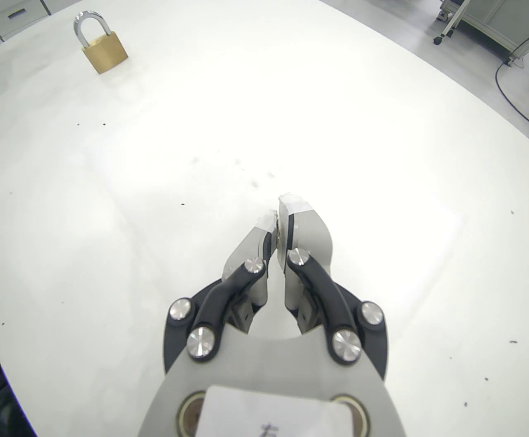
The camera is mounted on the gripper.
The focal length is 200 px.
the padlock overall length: 65 mm
